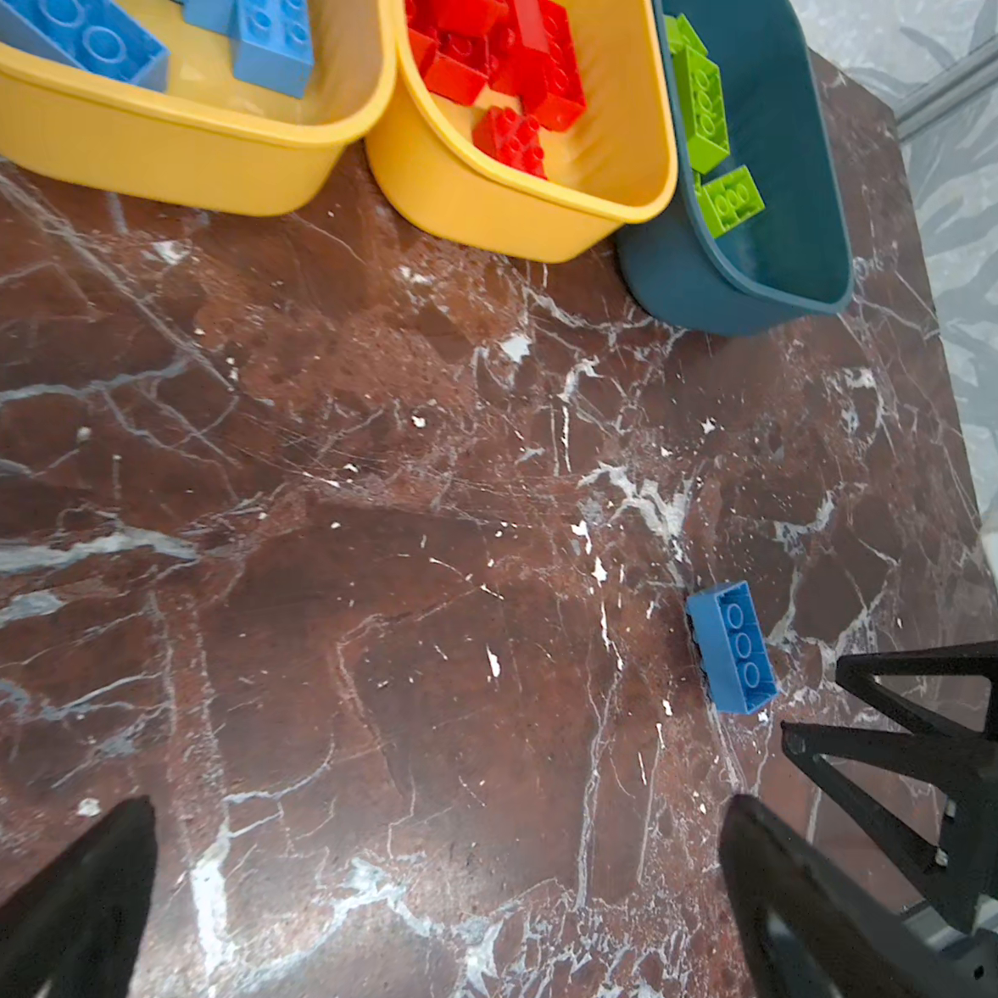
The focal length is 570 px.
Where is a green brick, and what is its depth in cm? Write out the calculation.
Location: (696, 72)
Edges: (693, 51), (710, 170)
Span in pixels = sqrt((710 - 693)^2 + (170 - 51)^2) = 120 px
True span ≈ 7.7 cm
Distance = focal length * true span / span in pixels = 570 * 7.7 / 120 = 36.6 cm
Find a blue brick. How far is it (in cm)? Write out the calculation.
Location: (272, 40)
Edges: (233, 48), (312, 48)
Span in pixels = 312 - 233 = 79 px
True span ≈ 3.3 cm
Distance = focal length * true span / span in pixels = 570 * 3.3 / 79 = 23.8 cm
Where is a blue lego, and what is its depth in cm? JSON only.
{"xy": [736, 666], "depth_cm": 32.7}
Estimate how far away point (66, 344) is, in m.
0.210
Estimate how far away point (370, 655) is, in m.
0.244
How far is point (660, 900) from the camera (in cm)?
29.3
